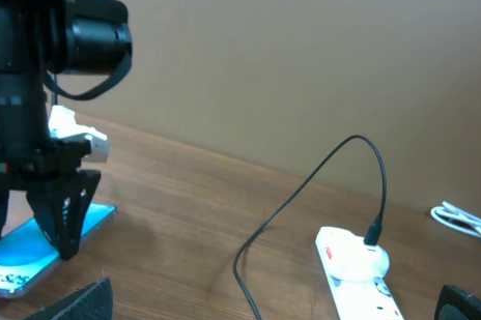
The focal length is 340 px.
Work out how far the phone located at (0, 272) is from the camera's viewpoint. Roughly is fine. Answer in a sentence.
The distance between the lens and the phone located at (0, 272) is 265 millimeters.
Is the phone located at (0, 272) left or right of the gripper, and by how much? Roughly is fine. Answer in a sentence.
The lateral move that lines the hand up with the phone located at (0, 272) is 219 millimeters to the left.
